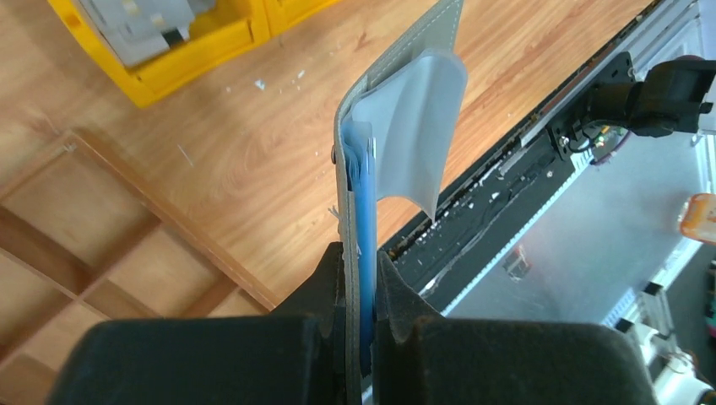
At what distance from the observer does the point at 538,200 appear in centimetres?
55.2

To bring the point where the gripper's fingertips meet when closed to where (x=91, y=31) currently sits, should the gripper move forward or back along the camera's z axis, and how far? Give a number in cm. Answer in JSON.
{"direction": "forward", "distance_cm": 6.7}

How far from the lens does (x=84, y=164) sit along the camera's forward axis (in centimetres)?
28.9

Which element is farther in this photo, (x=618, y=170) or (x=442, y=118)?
(x=618, y=170)

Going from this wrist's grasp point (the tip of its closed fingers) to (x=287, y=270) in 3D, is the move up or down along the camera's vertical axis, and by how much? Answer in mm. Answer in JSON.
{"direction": "down", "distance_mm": 51}

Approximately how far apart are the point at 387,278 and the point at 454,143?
0.38 m

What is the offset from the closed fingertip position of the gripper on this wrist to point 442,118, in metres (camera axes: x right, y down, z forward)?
(0.031, -0.052, -0.010)

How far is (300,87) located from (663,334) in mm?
968

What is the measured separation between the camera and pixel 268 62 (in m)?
0.34

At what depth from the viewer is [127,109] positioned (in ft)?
0.97

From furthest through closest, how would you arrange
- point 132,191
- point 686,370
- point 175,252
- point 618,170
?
point 686,370 > point 618,170 > point 175,252 > point 132,191

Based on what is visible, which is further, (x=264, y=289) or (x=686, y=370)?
(x=686, y=370)

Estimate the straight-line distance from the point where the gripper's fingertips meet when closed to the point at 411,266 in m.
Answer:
0.33

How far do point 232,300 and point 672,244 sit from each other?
91.7 cm

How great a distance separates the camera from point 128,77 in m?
0.25

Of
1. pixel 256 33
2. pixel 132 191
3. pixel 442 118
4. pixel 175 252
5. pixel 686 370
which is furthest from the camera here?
pixel 686 370

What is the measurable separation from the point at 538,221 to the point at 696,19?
1.598 ft

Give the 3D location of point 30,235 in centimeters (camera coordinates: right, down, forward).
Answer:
(-25.5, 2.2, 27.5)

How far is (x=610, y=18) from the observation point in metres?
0.54

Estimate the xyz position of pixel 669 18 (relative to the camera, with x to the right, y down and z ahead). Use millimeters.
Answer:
(516, -317, 610)

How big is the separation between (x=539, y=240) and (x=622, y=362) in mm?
602

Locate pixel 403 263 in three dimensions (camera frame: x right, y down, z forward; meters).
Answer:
(0.049, 0.073, 0.463)

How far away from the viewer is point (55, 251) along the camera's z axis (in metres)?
0.28

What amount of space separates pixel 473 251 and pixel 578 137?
246 mm

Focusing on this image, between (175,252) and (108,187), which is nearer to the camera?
(108,187)

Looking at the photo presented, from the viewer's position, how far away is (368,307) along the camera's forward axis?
0.298ft

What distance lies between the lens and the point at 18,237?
10.38 inches
